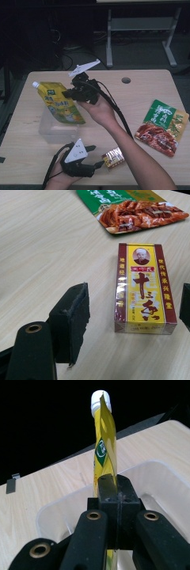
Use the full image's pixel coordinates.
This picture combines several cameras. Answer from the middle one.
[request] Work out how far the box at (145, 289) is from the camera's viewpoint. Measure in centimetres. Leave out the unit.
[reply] 17.6
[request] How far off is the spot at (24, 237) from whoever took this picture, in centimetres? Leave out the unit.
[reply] 30.0
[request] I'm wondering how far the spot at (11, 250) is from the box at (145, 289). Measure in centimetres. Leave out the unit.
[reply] 21.2
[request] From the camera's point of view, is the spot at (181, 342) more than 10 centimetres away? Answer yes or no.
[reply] Yes.
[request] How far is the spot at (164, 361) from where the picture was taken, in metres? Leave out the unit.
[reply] 0.151
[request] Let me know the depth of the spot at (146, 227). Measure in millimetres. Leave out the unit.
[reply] 283
